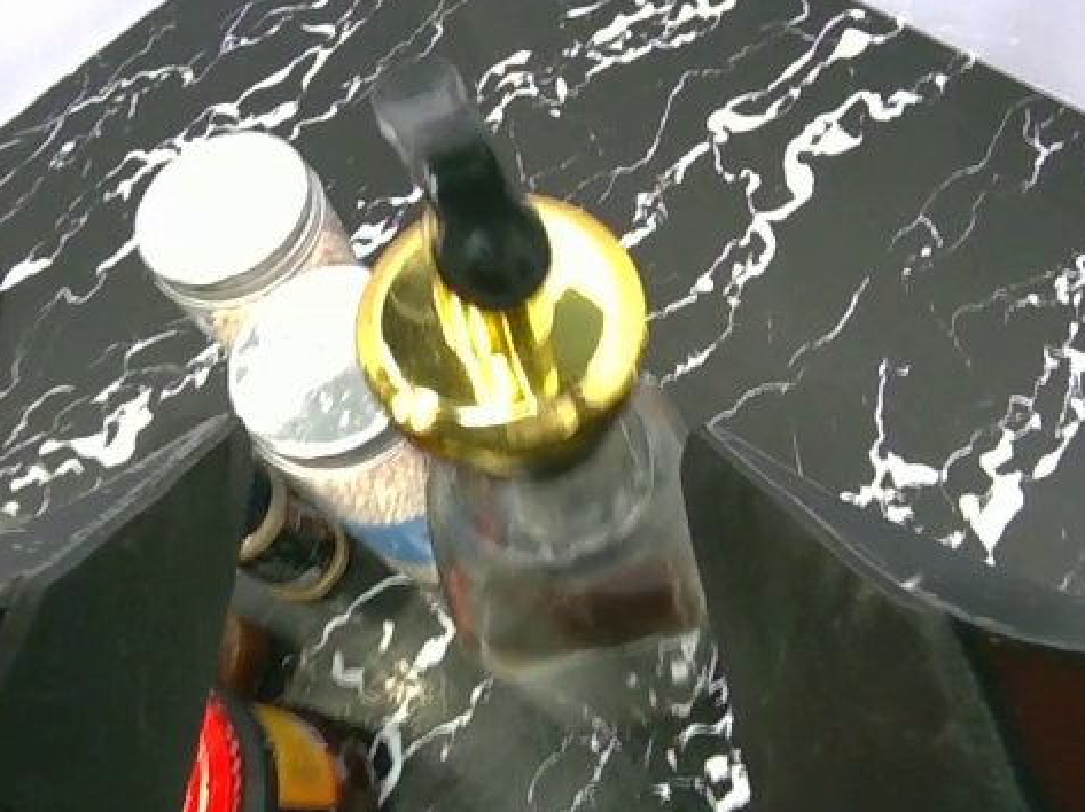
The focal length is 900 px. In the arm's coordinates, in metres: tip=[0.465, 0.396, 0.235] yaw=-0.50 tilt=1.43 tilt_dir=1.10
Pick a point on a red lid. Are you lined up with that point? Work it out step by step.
Red lid: at (214, 792)
Where the gripper would land, going straight down: (454, 447)
Offset right in the image: about -0.075 m
Offset up in the image: about -0.044 m
Image right, in the arm's axes = (cos(yaw), sin(yaw)) = (cos(-0.50), sin(-0.50)) = (0.878, -0.479)
Image up, in the arm's axes = (-sin(yaw), cos(yaw)) = (0.479, 0.878)
Move = offset right * image right + offset up * image up = -0.075 * (0.878, -0.479) + (-0.044) * (0.479, 0.878) = (-0.087, -0.003) m
Goal = tip + move = (0.465, 0.396) + (-0.087, -0.003) = (0.378, 0.393) m
Distance to move = sqrt((-0.087)^2 + (-0.003)^2) = 0.087 m
Lined up (within 0.02 m)? 0.087 >= 0.02, so no
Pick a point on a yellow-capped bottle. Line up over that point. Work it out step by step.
Yellow-capped bottle: at (498, 338)
Where the gripper would land, going straight down: (454, 447)
Offset right in the image: about 0.015 m
Offset up in the image: about -0.011 m (measured in the arm's xy plane; from this camera angle, the point appears above the landing spot)
Image right, in the arm's axes = (cos(yaw), sin(yaw)) = (cos(-0.50), sin(-0.50)) = (0.878, -0.479)
Image up, in the arm's axes = (-sin(yaw), cos(yaw)) = (0.479, 0.878)
Move = offset right * image right + offset up * image up = 0.015 * (0.878, -0.479) + (-0.011) * (0.479, 0.878) = (0.008, -0.017) m
Goal = tip + move = (0.465, 0.396) + (0.008, -0.017) = (0.473, 0.379) m
Distance to move = sqrt(0.008^2 + (-0.017)^2) = 0.019 m
Lined up before moving (within 0.02 m)? 0.019 < 0.02, so yes
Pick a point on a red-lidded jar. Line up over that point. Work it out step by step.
Red-lidded jar: at (280, 797)
Where the gripper would land, going straight down: (454, 447)
Offset right in the image: about -0.074 m
Offset up in the image: about -0.043 m
Image right, in the arm's axes = (cos(yaw), sin(yaw)) = (cos(-0.50), sin(-0.50)) = (0.878, -0.479)
Image up, in the arm's axes = (-sin(yaw), cos(yaw)) = (0.479, 0.878)
Move = offset right * image right + offset up * image up = -0.074 * (0.878, -0.479) + (-0.043) * (0.479, 0.878) = (-0.086, -0.002) m
Goal = tip + move = (0.465, 0.396) + (-0.086, -0.002) = (0.379, 0.394) m
Distance to move = sqrt((-0.086)^2 + (-0.002)^2) = 0.086 m
Lined up before moving (within 0.02 m)? 0.086 >= 0.02, so no
